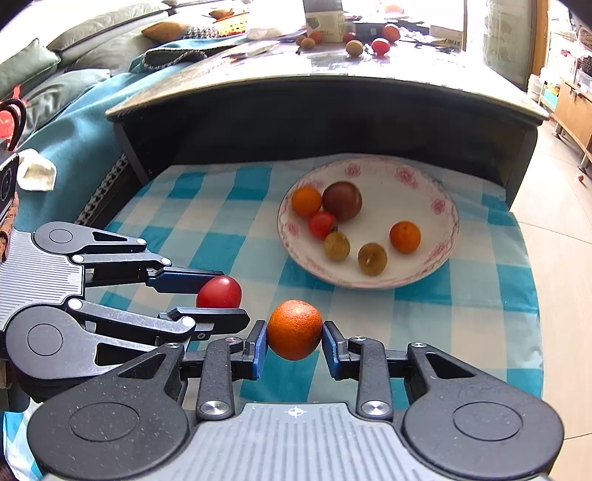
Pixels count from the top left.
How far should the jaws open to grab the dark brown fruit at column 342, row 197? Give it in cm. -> Something like 4.1 centimetres.
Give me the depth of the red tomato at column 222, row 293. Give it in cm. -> Depth: 17.2 centimetres.
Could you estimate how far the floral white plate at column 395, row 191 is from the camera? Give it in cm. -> I'd say 29.7 centimetres.
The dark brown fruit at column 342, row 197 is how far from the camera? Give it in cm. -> Looks like 26.6 centimetres.
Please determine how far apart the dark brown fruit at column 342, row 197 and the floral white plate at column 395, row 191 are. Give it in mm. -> About 78 millimetres apart.
